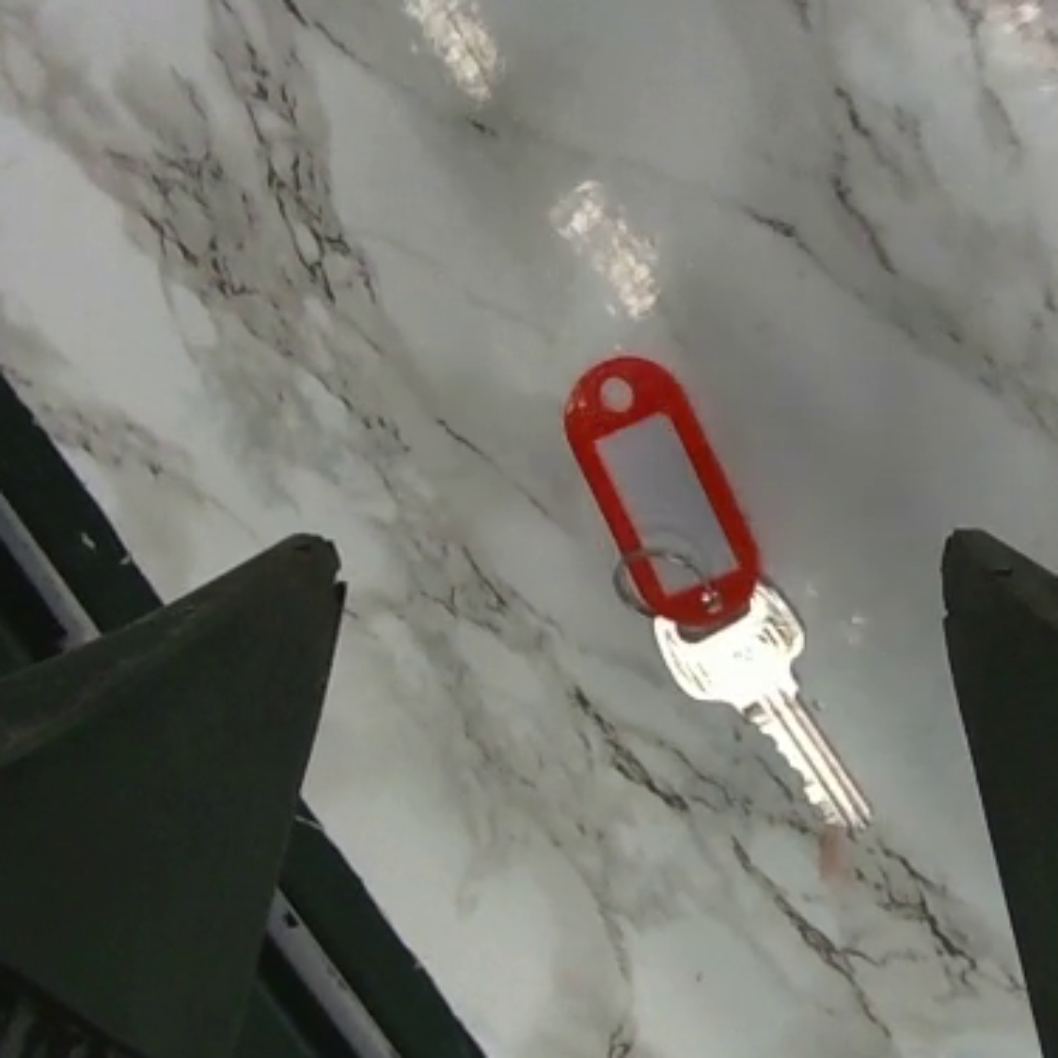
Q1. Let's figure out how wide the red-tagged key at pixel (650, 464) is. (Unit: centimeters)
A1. ~2.3 cm

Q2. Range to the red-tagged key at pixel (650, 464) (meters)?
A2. ~0.191 m

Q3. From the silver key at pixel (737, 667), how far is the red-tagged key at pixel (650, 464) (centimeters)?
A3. ~4.0 cm

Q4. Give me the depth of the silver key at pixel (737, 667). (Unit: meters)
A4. ~0.196 m

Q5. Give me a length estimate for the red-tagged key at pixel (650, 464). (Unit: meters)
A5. ~0.049 m

